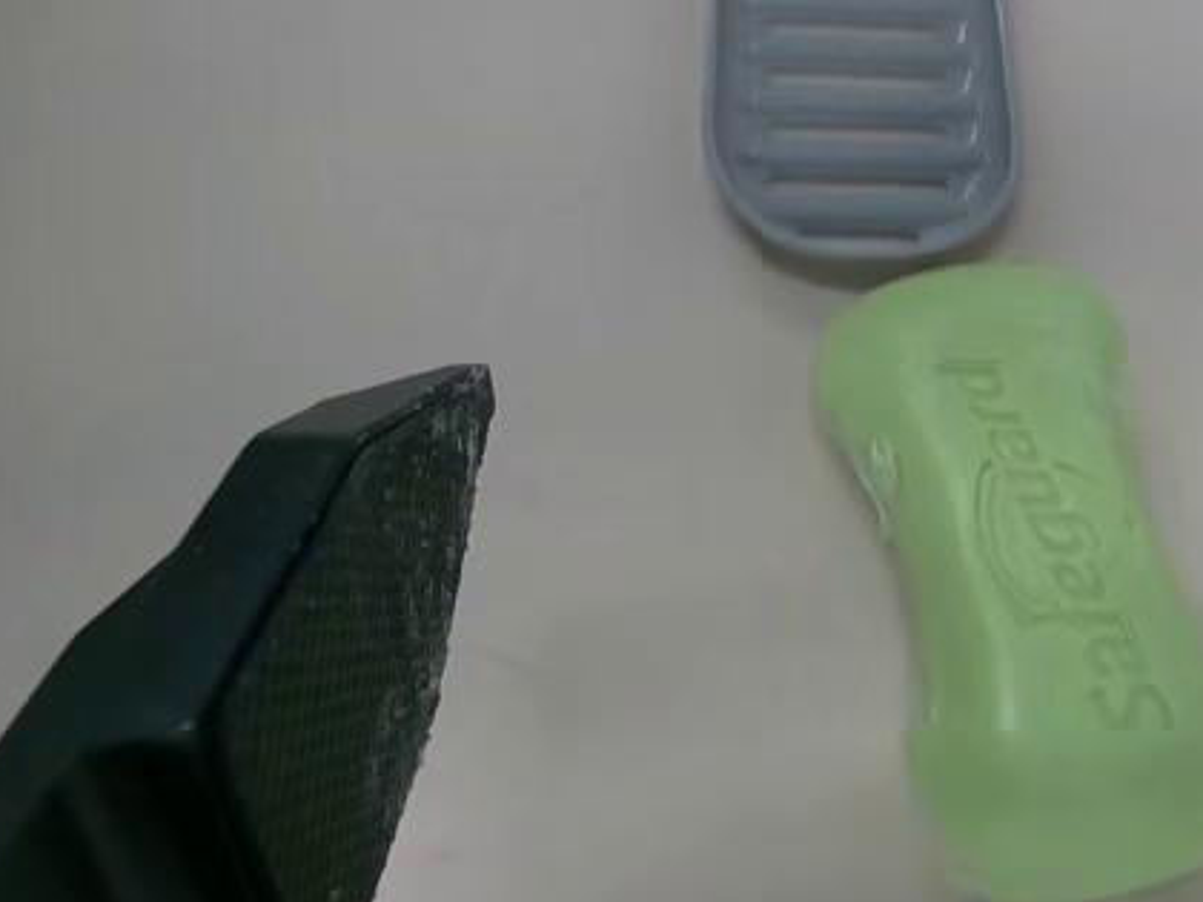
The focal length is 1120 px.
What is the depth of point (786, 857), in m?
0.14
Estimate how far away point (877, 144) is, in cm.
20.0
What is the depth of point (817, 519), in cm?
16.5
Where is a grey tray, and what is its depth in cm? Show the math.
Pixel: (860, 101)
Edges: (714, 45), (1003, 45)
Size in pixels = 1003 - 714 = 289 px
Real size ≈ 5.5 cm
Distance = focal length · real size / size in pixels = 1120 · 5.5 / 289 = 21.3 cm
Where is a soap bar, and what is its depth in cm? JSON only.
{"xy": [1089, 754], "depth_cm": 13.1}
